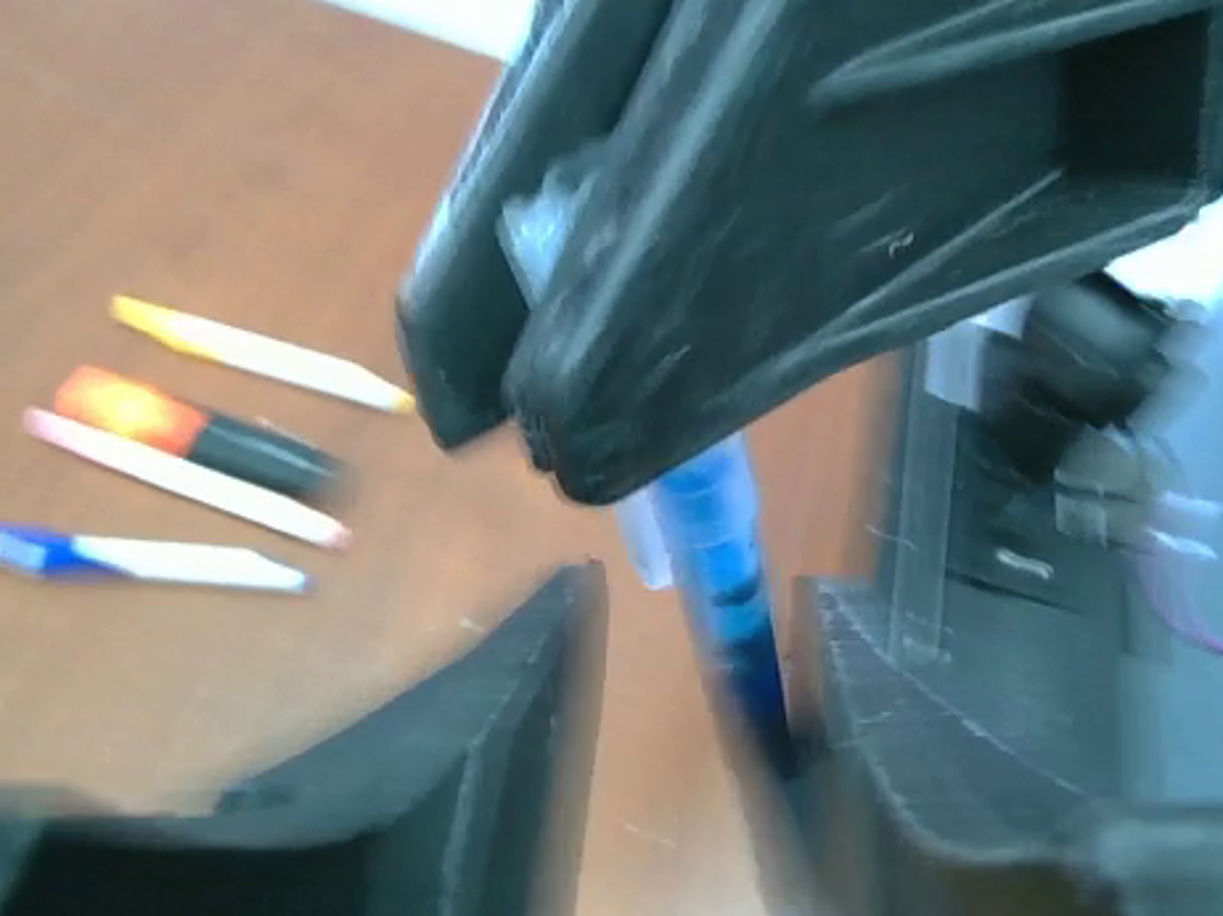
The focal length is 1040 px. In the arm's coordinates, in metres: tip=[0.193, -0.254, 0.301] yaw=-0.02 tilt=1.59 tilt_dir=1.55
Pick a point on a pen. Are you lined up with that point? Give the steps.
Pen: pixel (48, 554)
Spot straight below the gripper: (693, 594)
Error right in the image ≈ -0.221 m
Error up in the image ≈ 0.164 m
Image right, in the arm's axes = (cos(yaw), sin(yaw)) = (cos(-0.02), sin(-0.02)) = (1.000, -0.020)
Image up, in the arm's axes = (-sin(yaw), cos(yaw)) = (0.020, 1.000)
Move = error right * image right + error up * image up = -0.221 * (1.000, -0.020) + 0.164 * (0.020, 1.000) = (-0.218, 0.168) m
Goal = tip + move = (0.193, -0.254) + (-0.218, 0.168) = (-0.025, -0.086) m
Length of the move = sqrt((-0.218)^2 + 0.168^2) = 0.275 m
Lined up (within 0.02 m)? 0.275 >= 0.02, so no
